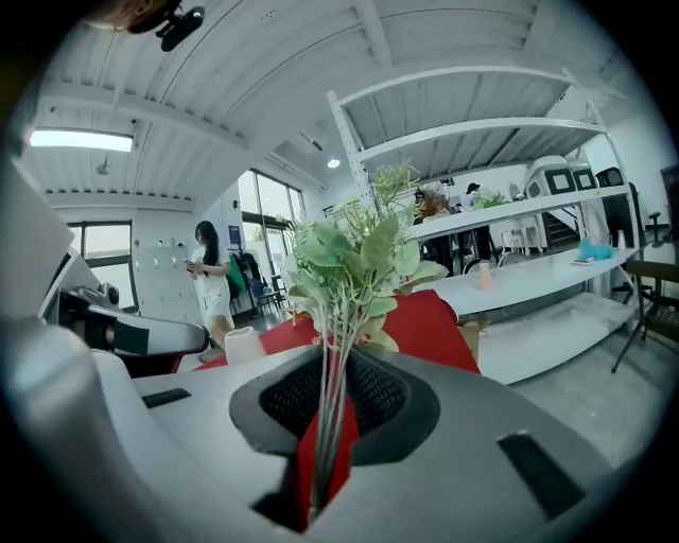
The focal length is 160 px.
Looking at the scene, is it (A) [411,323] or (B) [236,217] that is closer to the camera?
(A) [411,323]

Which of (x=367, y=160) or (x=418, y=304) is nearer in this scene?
(x=418, y=304)

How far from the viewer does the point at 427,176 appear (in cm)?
101.4

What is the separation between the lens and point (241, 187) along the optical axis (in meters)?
3.727

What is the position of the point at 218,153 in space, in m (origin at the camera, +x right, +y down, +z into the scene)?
(-1.695, -1.606, 1.601)

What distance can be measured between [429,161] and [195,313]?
3336mm

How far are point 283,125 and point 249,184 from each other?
335.1 centimetres

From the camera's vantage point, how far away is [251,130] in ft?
4.889

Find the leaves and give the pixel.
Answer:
(350, 256)

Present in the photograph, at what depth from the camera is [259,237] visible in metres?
4.164

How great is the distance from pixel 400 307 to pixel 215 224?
12.581ft

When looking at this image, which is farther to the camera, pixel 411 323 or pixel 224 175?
pixel 224 175

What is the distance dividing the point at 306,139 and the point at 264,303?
15.718 feet

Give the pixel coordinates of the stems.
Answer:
(331,393)

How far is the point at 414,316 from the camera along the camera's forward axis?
1.309 ft

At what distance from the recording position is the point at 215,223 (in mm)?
2842

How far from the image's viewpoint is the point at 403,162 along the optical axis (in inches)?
30.82

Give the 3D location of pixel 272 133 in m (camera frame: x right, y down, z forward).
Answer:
(-0.837, -1.669, 1.524)

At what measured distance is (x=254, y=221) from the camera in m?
4.063
